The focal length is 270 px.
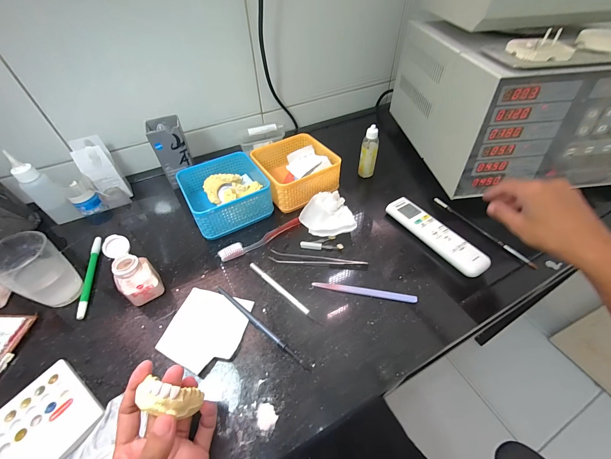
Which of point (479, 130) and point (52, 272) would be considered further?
point (479, 130)

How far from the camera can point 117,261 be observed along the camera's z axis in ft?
1.108

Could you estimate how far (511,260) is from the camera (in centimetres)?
43.1

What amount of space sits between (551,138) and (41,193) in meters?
0.829

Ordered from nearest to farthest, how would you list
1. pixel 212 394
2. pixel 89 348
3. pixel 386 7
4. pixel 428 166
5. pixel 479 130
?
pixel 212 394, pixel 89 348, pixel 479 130, pixel 428 166, pixel 386 7

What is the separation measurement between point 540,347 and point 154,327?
126.0 centimetres

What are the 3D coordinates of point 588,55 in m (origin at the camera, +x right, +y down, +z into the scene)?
(0.377, -0.231, 0.358)

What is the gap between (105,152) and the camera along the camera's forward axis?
49.0 cm

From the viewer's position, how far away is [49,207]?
46.4 cm

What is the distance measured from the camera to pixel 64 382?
0.970 ft

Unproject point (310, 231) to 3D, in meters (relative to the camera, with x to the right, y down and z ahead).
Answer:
(0.008, 0.003, 0.421)

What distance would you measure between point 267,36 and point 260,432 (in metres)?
0.632

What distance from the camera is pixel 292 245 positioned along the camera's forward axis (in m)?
0.427

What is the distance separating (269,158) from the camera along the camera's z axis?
535mm

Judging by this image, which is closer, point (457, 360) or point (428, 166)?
point (428, 166)

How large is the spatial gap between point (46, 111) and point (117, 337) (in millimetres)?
419

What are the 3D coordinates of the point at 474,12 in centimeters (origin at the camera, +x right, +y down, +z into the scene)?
(25.2, -32.3, 39.9)

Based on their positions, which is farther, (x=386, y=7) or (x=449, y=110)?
(x=386, y=7)

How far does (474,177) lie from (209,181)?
46.8 centimetres

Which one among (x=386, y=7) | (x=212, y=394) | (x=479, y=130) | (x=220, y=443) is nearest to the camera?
(x=220, y=443)

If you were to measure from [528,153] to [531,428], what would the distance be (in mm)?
978

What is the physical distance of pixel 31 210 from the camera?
500mm

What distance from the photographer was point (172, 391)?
21.7 cm
